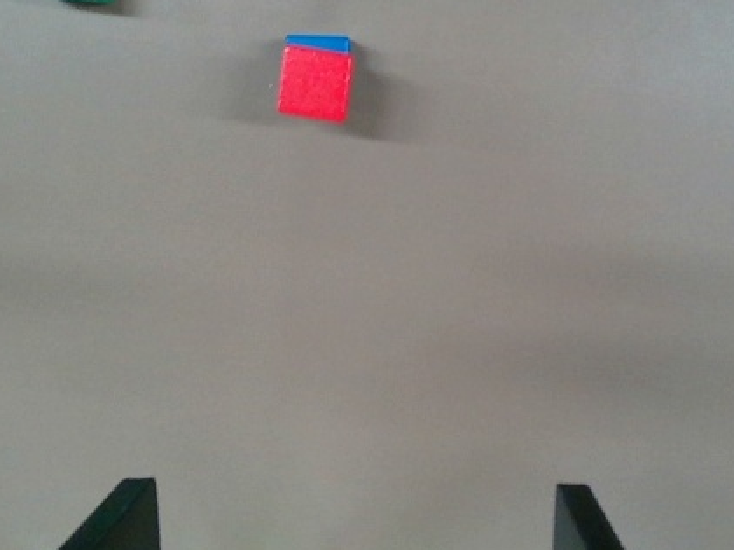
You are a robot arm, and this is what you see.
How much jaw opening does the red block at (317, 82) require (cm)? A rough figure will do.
5cm.
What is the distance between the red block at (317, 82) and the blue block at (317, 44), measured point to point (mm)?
36mm.
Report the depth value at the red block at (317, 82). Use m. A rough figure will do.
0.51m.
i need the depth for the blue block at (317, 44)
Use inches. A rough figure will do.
21in.
